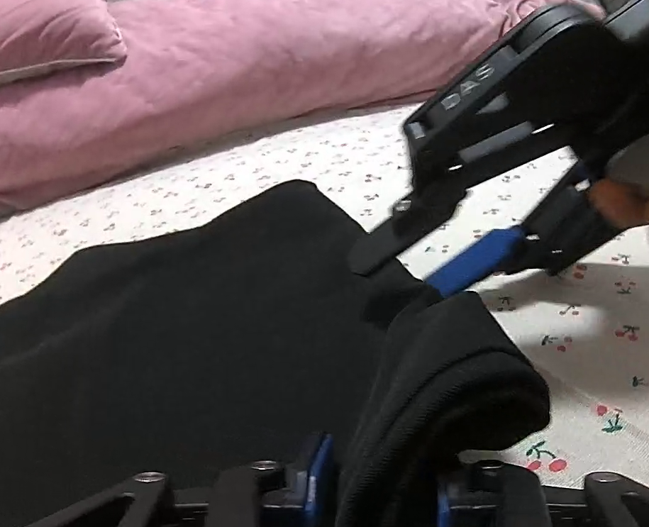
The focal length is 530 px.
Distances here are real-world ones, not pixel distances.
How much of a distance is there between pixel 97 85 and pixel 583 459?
680mm

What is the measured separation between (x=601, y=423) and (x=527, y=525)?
0.335 ft

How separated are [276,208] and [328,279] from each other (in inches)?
3.31

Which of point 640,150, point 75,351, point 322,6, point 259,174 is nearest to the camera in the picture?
point 640,150

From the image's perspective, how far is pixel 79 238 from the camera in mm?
451

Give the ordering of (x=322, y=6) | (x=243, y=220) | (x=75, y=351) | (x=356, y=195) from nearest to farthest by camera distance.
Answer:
(x=75, y=351), (x=243, y=220), (x=356, y=195), (x=322, y=6)

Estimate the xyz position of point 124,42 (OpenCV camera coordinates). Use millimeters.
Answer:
(-295, -323, 681)

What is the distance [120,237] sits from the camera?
1.417 feet

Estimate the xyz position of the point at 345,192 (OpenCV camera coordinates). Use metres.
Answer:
(0.016, -0.057, 0.419)

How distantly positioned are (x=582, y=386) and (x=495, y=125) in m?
0.10

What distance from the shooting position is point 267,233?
308 mm

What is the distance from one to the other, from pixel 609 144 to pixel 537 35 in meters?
0.05

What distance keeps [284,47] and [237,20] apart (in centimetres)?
9.0

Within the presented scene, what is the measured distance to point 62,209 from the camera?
555 millimetres

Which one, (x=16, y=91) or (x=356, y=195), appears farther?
(x=16, y=91)

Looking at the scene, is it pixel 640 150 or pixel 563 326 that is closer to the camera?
pixel 640 150

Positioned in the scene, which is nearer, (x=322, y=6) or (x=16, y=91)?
(x=16, y=91)

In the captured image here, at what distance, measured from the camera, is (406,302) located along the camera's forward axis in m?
0.23

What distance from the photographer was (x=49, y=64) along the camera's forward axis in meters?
0.60

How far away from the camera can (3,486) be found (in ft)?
0.56

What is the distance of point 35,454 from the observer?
0.605 feet

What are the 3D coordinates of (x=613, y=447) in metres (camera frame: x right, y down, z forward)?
(0.091, 0.058, 0.142)

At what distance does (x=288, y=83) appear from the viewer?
0.70 m
